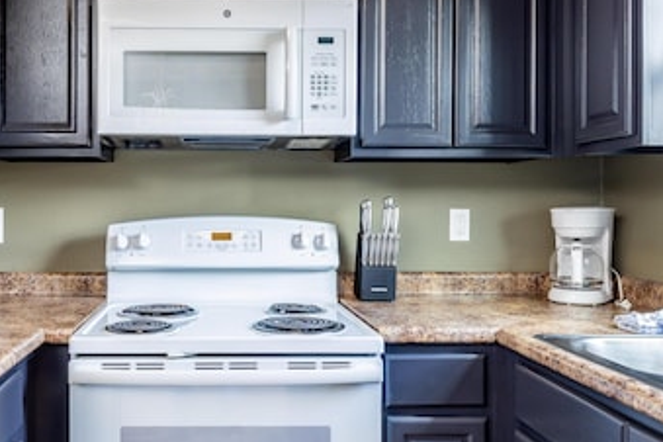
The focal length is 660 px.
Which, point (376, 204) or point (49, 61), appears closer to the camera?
point (49, 61)

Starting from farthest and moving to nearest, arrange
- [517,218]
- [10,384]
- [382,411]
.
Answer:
1. [517,218]
2. [382,411]
3. [10,384]

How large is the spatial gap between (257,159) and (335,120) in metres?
0.46

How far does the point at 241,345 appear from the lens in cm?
163

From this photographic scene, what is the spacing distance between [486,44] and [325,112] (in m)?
0.56

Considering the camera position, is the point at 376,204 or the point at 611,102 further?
the point at 376,204

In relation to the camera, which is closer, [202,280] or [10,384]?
[10,384]

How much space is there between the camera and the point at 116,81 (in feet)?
6.15

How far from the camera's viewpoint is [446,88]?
213 centimetres

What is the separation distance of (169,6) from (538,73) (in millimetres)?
1153

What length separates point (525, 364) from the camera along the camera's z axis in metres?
1.68

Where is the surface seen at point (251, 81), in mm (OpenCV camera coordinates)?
(-246, -421, 1979)

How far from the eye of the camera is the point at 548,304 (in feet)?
7.54

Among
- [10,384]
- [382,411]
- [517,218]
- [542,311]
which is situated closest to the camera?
[10,384]

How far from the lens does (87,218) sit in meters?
2.25

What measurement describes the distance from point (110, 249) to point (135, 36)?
0.69 m

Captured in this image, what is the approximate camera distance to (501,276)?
2.51m

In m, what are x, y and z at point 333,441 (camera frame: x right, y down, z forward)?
(0.00, 0.55, 1.68)

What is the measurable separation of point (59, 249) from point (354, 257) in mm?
1051

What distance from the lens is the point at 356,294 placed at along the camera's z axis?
89.1 inches

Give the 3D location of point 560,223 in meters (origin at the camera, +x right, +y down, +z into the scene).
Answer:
(0.72, 0.01, 2.32)

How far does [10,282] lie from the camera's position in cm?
218

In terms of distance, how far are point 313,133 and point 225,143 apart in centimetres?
34
